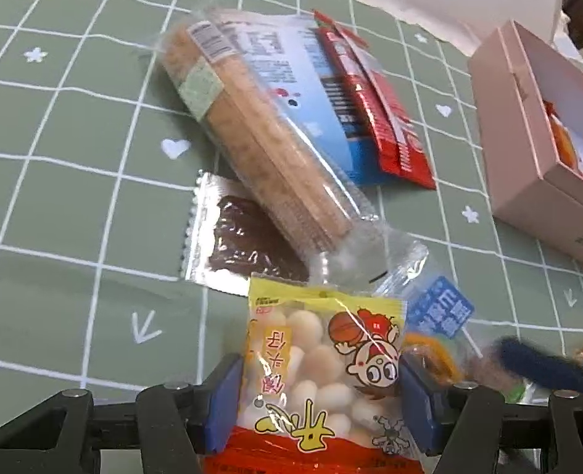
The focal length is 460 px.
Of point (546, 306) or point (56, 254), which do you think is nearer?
point (56, 254)

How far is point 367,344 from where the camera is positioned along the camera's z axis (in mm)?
144

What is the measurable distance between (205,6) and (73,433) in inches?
12.16

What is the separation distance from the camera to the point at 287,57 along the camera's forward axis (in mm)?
283

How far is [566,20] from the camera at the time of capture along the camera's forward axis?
0.690m

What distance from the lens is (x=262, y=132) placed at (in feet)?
0.715

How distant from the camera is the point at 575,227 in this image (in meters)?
0.298

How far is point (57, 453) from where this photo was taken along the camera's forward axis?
66 millimetres

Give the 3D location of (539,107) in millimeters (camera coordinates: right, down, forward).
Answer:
(177, -96, 290)

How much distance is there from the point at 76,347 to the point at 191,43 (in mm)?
170

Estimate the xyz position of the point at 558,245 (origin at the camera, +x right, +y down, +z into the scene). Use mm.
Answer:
(209, 6, 319)

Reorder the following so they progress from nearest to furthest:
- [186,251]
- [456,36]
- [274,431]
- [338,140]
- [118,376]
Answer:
[274,431] < [118,376] < [186,251] < [338,140] < [456,36]

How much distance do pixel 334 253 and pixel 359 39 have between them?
0.205 metres

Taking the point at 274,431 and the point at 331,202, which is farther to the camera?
the point at 331,202

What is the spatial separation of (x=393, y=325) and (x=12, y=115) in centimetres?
21.2

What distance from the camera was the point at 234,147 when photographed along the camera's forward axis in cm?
22.0

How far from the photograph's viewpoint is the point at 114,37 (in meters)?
0.257

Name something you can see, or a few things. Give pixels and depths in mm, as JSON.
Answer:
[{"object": "open pale pink cardboard box", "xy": [571, 216], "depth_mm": 290}, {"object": "dark brown filling", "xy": [232, 241], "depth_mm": 220}, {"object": "green tablecloth", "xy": [7, 105], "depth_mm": 207}]
